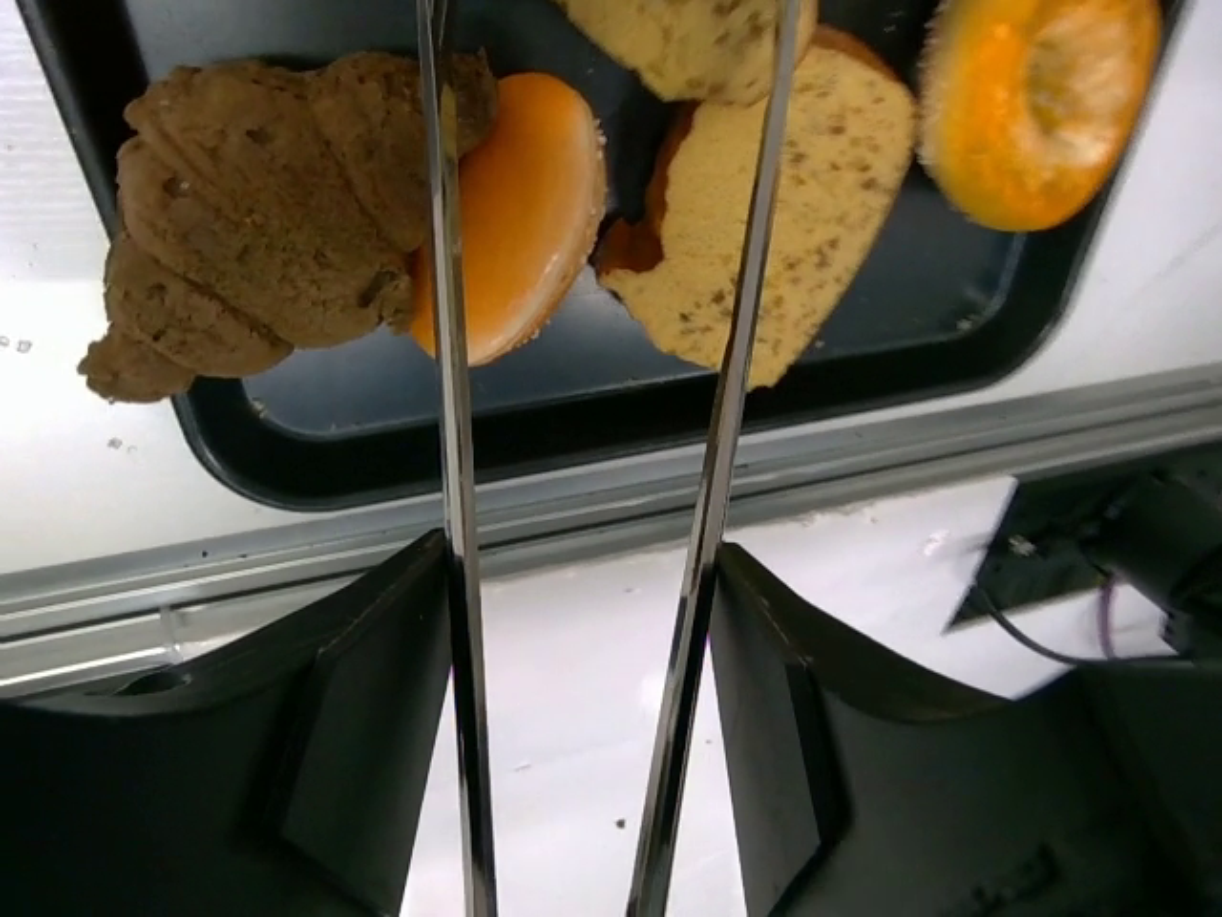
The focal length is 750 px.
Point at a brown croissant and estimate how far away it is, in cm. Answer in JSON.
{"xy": [273, 186], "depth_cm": 16.7}
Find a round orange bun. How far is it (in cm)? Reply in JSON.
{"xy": [1003, 106], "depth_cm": 22.6}
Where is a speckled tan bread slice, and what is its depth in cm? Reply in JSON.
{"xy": [850, 128], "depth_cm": 23.7}
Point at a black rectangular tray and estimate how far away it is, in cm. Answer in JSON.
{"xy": [951, 300], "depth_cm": 32.3}
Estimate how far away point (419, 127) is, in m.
0.174
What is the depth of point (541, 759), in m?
0.411
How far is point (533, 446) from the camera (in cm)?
27.9
